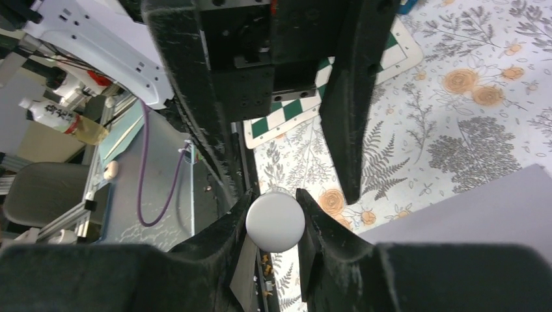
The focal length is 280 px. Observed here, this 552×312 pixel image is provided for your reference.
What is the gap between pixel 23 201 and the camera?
1332 millimetres

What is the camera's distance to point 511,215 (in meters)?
0.288

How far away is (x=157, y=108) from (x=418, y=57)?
430mm

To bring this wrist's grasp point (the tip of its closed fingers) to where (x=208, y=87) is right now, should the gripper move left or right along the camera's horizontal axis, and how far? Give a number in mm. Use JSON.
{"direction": "left", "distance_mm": 33}

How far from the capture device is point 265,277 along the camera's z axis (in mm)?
418

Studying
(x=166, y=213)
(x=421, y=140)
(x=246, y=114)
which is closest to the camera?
(x=246, y=114)

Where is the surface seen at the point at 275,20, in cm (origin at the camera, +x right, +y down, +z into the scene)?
(-0.2, -7.0, 14.1)

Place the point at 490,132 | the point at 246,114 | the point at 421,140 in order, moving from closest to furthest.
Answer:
1. the point at 246,114
2. the point at 490,132
3. the point at 421,140

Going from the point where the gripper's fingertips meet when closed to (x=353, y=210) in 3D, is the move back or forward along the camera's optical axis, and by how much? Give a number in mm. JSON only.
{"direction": "forward", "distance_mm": 231}

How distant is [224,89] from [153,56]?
376 mm

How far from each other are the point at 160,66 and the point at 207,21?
366 millimetres

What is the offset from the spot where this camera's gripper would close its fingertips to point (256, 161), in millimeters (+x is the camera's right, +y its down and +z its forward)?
(-39, -14, 366)

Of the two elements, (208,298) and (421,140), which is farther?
(421,140)

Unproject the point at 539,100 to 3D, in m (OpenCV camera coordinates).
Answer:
(0.296, -0.067, 0.316)

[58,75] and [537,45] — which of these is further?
[58,75]

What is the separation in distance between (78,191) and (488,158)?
173.9 centimetres

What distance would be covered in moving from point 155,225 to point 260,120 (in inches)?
12.47

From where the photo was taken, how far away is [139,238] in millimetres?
607

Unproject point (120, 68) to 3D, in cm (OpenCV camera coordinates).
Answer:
(-23.8, -13.6, 41.9)

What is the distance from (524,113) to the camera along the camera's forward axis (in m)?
0.319

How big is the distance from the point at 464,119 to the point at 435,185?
94mm

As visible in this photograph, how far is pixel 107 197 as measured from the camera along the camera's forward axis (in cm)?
75.0

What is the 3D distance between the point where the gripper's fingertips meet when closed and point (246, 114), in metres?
0.077

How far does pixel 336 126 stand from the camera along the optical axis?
0.174 meters

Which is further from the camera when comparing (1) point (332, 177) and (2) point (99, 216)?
(2) point (99, 216)

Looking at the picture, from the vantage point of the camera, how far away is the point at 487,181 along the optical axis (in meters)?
0.311

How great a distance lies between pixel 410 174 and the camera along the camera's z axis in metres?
0.360
